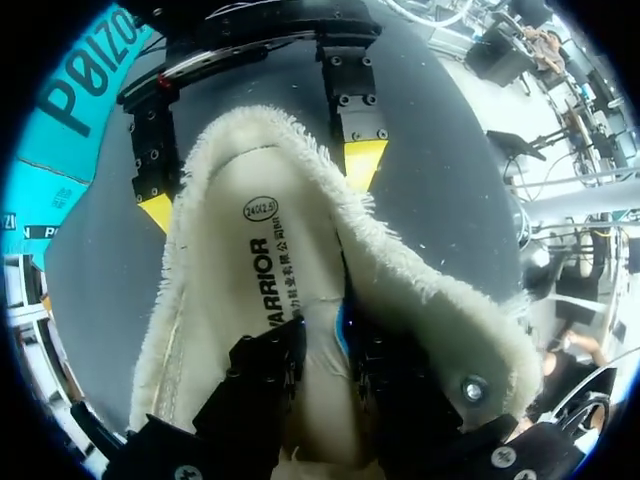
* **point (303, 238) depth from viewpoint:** 10.2cm
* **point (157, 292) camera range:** 10.9cm
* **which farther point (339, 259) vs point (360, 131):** point (339, 259)
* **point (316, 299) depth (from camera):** 10.0cm
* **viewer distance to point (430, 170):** 12.4cm
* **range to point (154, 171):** 6.6cm
